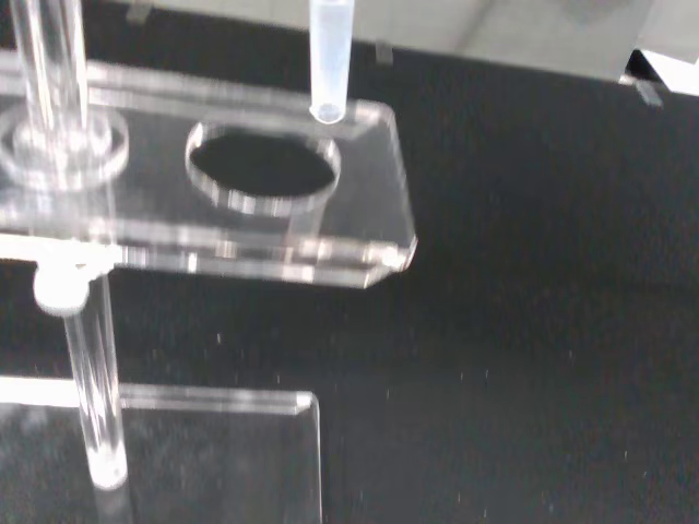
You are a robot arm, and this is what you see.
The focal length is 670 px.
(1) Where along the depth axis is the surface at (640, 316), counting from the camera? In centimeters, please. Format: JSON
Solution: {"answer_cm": 46.8}
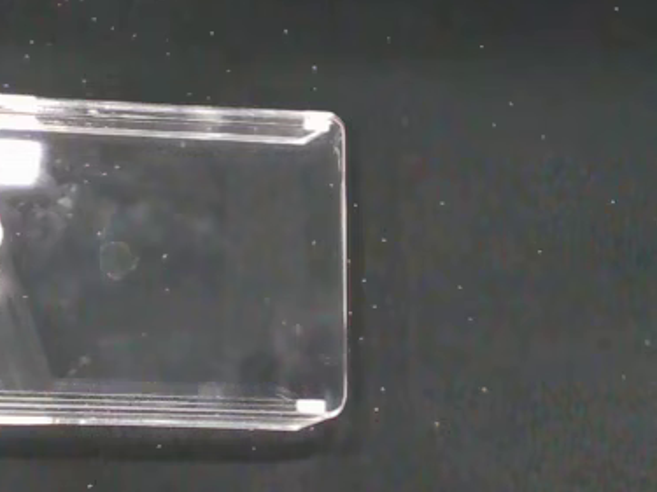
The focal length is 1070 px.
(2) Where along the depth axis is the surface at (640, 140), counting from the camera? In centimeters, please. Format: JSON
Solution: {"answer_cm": 32.6}
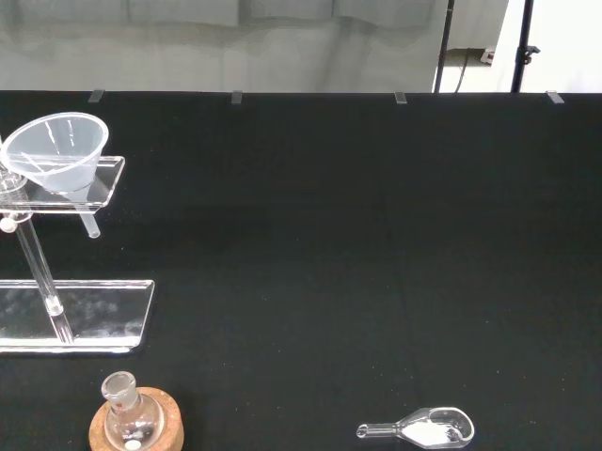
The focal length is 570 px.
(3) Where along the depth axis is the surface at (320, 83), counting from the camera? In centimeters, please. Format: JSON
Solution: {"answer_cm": 147.9}
